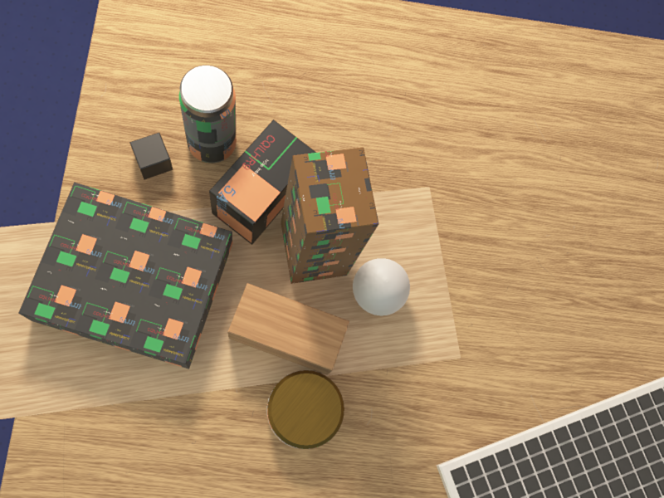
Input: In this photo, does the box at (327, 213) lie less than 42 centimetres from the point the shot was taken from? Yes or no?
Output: No
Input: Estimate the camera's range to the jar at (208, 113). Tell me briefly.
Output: The depth of the jar at (208, 113) is 75.2 centimetres.
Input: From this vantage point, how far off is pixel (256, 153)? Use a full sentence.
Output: Seen from the camera, pixel (256, 153) lies at a depth of 80.6 centimetres.
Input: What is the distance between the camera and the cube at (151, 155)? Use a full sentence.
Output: The z-distance from the camera to the cube at (151, 155) is 83.9 centimetres.
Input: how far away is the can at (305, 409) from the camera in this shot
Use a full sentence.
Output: The distance between the camera and the can at (305, 409) comes out to 78.6 centimetres.
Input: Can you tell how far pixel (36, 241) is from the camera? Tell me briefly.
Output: From the lens, pixel (36, 241) is about 83.3 centimetres away.
